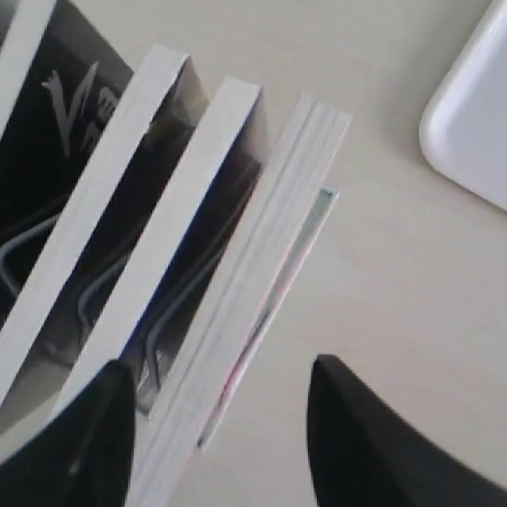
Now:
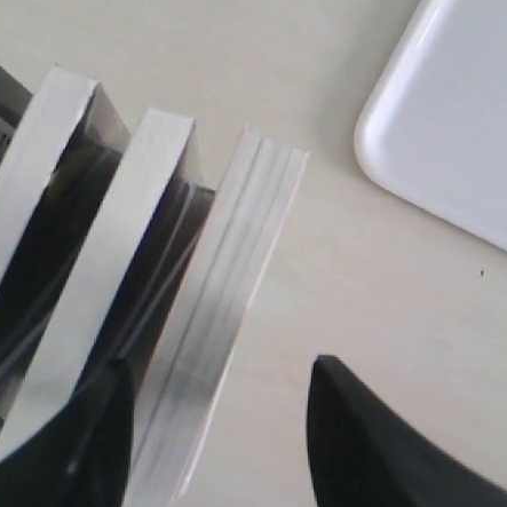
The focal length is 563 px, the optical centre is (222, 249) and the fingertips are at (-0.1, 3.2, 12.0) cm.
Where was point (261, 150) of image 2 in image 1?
[313, 113]
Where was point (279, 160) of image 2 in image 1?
[327, 122]
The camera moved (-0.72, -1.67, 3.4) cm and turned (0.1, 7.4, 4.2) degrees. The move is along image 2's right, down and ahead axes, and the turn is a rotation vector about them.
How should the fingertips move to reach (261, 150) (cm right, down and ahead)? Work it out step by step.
Match in image 1: (313, 113)
Lens distortion: small
Corrected for the turn = (313, 113) rotated by (-0.1, -7.4, -4.2) degrees = (230, 112)
Parallax in y = 112 − 150 = -38 px
Pixels from centre = 112 − 249 = -137 px
Depth = (focal length × move down − pixels from centre × move ahead) ÷ parallax = (563 × (-1.67) − (-137) × 3.4) ÷ (-38) = (-940.21 − (-465.8)) ÷ (-38) = -474.41 ÷ (-38) = 12.5 cm
Right of the camera = (x − centre x) × depth ÷ focal length = (261 − 222) × 12.5 ÷ 563 = 0.9 cm
Down from the camera = (y − centre y) × depth ÷ focal length = (150 − 249) × 12.5 ÷ 563 = -2.2 cm
From the fingertips = (right, down, depth) − fingertips = (0.9, -2.2, 12.5) − (-0.1, 3.2, 12.0) = (1.0, -5.4, 0.5) cm
If I closed now, would that point be between the fingertips? no
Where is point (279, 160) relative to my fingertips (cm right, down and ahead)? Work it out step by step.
Match in image 1: (327, 122)
Lens distortion: small
Corrected for the turn = (327, 122) rotated by (-0.1, -7.4, -4.2) degrees = (244, 120)
Parallax in y = 120 − 160 = -40 px
Pixels from centre = 120 − 249 = -129 px
Depth = (focal length × move down − pixels from centre × move ahead) ÷ parallax = (563 × (-1.67) − (-129) × 3.4) ÷ (-40) = (-940.21 − (-438.6)) ÷ (-40) = -501.61 ÷ (-40) = 12.5 cm
Right of the camera = (x − centre x) × depth ÷ focal length = (279 − 222) × 12.5 ÷ 563 = 1.3 cm
Down from the camera = (y − centre y) × depth ÷ focal length = (160 − 249) × 12.5 ÷ 563 = -2.0 cm
From the fingertips = (right, down, depth) − fingertips = (1.3, -2.0, 12.5) − (-0.1, 3.2, 12.0) = (1.4, -5.2, 0.5) cm
If I closed now, would that point be between the fingertips? no
